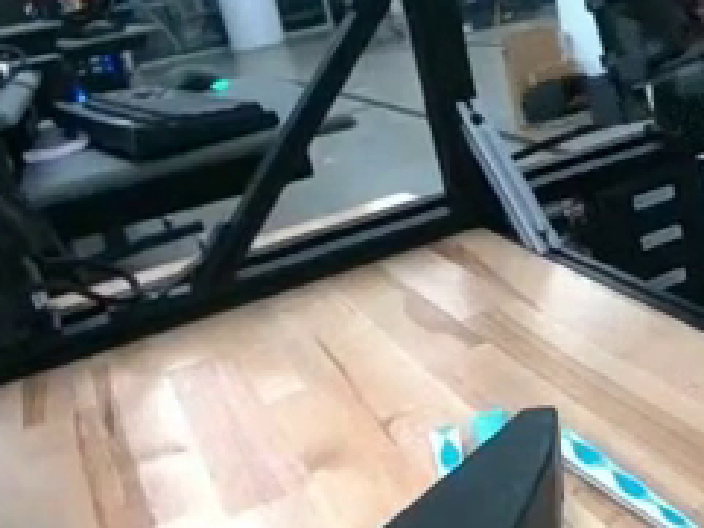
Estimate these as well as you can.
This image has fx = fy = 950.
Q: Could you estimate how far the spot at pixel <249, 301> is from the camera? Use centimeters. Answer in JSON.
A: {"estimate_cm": 75.7}
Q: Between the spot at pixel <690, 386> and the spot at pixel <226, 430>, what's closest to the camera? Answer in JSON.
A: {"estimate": "spot at pixel <690, 386>"}
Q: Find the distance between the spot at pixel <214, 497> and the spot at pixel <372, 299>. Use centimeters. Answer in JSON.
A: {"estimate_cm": 24.1}
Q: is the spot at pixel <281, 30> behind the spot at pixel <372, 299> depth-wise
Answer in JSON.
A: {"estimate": true}
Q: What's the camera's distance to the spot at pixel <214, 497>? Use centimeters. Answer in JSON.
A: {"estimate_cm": 49.3}
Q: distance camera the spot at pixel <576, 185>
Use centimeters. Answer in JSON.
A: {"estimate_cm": 82.6}
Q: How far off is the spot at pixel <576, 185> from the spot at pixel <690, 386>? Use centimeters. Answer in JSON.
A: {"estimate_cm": 38.7}
